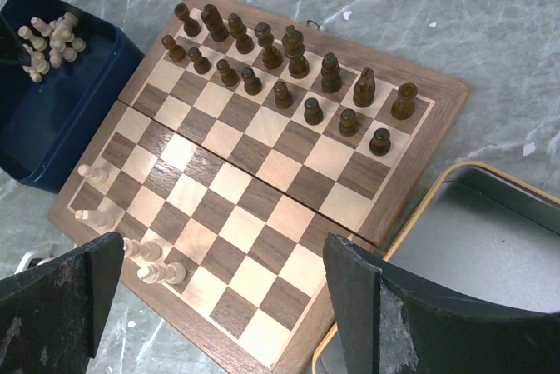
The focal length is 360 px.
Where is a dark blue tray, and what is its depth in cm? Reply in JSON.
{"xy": [30, 122], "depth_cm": 44.0}
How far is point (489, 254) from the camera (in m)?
0.262
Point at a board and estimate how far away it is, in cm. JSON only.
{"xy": [218, 162], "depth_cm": 32.3}
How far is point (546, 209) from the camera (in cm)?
22.8
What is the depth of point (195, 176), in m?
0.326
